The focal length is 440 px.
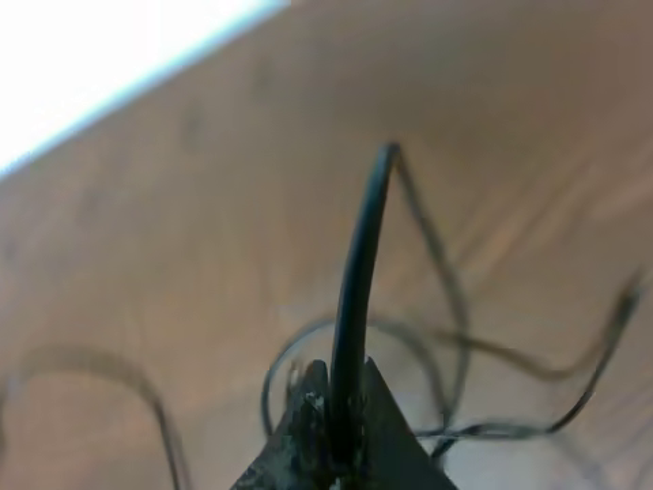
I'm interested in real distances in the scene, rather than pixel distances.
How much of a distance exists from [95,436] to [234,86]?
366mm

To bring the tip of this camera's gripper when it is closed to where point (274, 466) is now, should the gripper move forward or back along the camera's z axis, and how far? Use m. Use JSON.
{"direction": "back", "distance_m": 0.039}

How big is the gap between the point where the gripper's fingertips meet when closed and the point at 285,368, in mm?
299

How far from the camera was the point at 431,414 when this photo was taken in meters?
0.35

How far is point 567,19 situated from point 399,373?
0.34 m

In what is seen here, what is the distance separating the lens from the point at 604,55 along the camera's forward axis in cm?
36.6

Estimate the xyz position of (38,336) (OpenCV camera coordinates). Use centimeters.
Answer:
(-29.5, 9.4, 45.2)

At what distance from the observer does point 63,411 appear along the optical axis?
42.8 centimetres

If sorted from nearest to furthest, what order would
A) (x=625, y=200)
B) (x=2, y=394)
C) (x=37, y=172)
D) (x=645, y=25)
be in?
(x=625, y=200) → (x=645, y=25) → (x=2, y=394) → (x=37, y=172)

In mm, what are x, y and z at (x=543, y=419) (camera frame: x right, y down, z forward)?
(162, 131, 327)

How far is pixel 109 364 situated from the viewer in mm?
426

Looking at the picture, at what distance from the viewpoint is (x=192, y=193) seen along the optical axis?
1.442ft

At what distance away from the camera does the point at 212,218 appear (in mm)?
429

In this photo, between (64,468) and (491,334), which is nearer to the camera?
(491,334)

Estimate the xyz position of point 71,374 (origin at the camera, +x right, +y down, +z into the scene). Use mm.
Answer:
(-251, 128, 434)

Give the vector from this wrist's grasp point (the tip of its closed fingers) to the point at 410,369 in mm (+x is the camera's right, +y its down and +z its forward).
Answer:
(67, 66, 262)

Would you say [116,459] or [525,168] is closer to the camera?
[525,168]

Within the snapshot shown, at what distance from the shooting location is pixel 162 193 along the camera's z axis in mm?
448

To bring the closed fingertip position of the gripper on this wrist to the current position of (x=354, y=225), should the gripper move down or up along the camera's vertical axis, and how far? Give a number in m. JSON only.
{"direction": "up", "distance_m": 0.052}

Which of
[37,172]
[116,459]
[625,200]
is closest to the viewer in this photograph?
[625,200]

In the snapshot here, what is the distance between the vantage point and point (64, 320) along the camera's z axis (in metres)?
0.45

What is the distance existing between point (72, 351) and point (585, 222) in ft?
1.58

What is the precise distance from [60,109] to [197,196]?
7.47 inches

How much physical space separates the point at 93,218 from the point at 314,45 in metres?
0.29

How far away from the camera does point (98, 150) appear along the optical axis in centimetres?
48.0

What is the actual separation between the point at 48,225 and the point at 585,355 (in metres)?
0.53

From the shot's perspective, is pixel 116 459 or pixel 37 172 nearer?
pixel 116 459
